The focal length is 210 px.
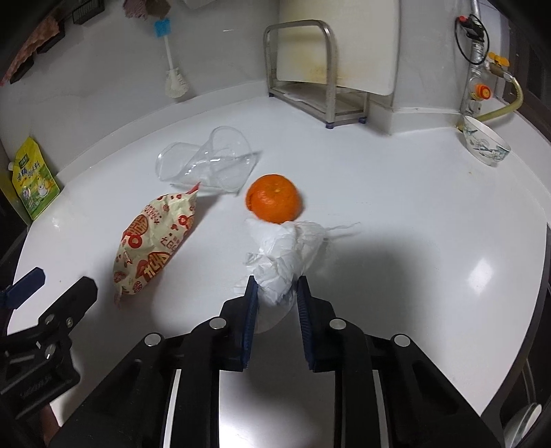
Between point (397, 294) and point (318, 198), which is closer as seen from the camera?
point (397, 294)

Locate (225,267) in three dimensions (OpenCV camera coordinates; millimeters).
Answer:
(-38, 24, 153)

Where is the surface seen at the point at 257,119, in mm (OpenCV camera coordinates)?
(-32, -192, 315)

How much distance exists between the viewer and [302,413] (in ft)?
0.295

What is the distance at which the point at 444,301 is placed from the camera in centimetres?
11.9

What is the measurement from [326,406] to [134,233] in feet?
0.576

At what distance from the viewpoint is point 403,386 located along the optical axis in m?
0.045

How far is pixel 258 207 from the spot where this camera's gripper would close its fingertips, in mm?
68

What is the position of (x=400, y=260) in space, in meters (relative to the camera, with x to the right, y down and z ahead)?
(0.097, 0.020, 0.145)

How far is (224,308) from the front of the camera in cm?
9.0

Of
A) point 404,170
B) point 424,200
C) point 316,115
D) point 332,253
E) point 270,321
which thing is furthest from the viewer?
point 316,115

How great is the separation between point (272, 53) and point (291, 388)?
50.6 cm

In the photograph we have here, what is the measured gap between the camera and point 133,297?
140 mm

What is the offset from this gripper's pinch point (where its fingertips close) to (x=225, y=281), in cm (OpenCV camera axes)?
(-3.8, -0.4, 1.8)

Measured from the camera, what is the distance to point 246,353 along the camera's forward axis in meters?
0.070

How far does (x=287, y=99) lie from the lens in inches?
13.54

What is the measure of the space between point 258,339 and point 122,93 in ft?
1.528

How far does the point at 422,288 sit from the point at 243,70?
472 millimetres

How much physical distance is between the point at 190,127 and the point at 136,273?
30.5 cm

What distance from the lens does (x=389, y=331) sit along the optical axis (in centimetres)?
11.5

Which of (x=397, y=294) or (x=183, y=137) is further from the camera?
(x=183, y=137)

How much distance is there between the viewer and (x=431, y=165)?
0.222 m

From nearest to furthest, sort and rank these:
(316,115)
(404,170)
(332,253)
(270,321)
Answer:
(270,321), (332,253), (404,170), (316,115)

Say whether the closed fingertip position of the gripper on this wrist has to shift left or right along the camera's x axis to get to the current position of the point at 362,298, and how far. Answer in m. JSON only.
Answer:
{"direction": "right", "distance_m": 0.057}

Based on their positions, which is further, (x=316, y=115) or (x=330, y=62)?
(x=316, y=115)

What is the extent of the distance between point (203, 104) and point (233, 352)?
0.450 m

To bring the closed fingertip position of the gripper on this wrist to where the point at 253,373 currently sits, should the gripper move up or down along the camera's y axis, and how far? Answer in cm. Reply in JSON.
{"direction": "down", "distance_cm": 4.6}
